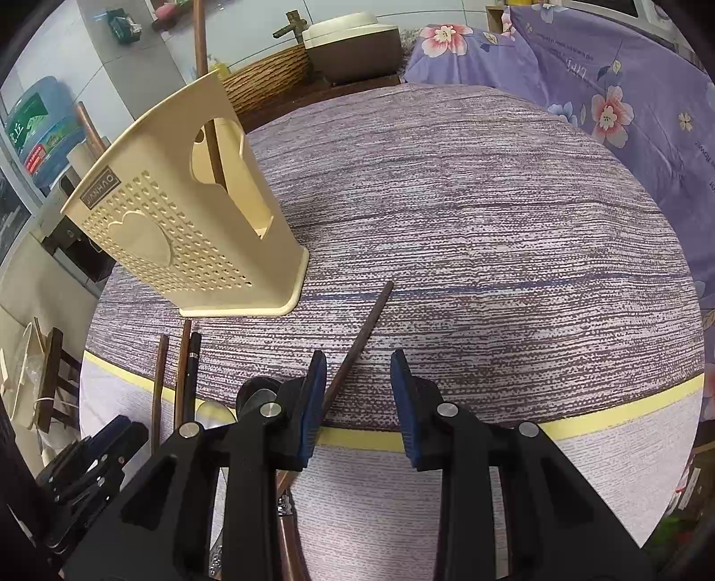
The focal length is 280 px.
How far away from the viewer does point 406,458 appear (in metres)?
0.12

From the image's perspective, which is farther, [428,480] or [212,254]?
[212,254]

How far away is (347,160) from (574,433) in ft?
1.04

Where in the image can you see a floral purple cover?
[603,90]

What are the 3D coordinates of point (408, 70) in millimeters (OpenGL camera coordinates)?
(123, 534, -509)

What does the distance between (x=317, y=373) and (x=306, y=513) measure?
9.3cm

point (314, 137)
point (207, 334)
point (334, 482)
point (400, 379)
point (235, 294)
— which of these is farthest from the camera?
point (314, 137)

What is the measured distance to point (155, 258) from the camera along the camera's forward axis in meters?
0.14

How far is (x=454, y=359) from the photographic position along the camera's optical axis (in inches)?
5.59

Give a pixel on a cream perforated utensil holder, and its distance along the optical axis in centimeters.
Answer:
(179, 233), 12.2 centimeters

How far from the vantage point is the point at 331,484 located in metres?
0.12

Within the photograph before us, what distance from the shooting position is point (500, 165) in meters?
0.22

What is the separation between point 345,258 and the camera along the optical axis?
0.20 metres

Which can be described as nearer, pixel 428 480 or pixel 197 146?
pixel 428 480

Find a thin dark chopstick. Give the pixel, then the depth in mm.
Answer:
[362, 340], 163 mm

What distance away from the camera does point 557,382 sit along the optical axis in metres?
0.11

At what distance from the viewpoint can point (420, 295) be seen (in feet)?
0.56

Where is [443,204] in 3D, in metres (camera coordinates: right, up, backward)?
(0.069, 0.068, -0.208)

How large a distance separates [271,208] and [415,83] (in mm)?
425

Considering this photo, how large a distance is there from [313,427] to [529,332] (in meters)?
0.13
